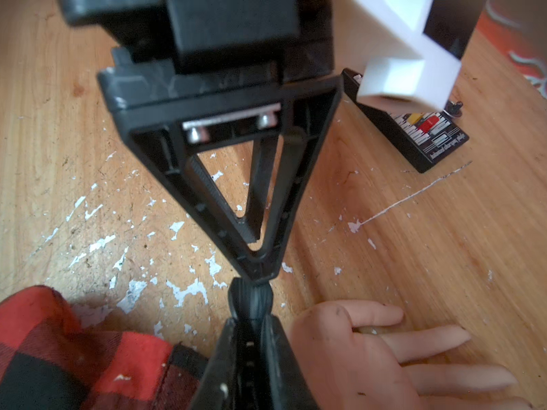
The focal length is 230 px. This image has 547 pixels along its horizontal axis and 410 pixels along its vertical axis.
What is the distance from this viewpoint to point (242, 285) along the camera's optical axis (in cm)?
10.1

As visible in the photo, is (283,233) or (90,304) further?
(90,304)

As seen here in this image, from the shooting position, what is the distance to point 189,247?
0.620 feet

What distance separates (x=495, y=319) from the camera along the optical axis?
0.22m

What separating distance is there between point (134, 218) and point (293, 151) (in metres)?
0.17

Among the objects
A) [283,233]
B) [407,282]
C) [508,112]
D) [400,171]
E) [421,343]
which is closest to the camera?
[283,233]

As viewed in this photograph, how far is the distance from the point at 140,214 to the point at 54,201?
0.07 meters

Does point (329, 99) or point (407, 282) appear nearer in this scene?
point (329, 99)

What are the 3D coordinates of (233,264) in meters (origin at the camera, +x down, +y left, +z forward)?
(0.023, 0.017, 0.094)

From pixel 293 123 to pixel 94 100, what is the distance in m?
0.26

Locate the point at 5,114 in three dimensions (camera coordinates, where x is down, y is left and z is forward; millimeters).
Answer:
(-83, 266, 201)

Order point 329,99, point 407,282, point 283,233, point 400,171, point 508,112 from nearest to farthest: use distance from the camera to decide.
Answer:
point 329,99
point 283,233
point 407,282
point 400,171
point 508,112

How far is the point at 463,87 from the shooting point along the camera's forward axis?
34.2 cm

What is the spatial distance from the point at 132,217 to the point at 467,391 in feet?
0.94

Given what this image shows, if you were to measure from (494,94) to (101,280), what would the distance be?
513 millimetres

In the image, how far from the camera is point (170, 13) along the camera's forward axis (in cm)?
4.5

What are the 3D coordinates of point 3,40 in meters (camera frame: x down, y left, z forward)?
(-0.178, 0.314, 0.233)

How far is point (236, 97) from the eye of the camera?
0.06 m

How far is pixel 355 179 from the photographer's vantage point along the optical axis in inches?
9.74

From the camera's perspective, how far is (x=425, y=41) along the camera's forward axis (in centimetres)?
9.1

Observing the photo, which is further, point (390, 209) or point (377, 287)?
point (390, 209)

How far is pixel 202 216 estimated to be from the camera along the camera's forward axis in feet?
0.25

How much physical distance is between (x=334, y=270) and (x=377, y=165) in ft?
0.40
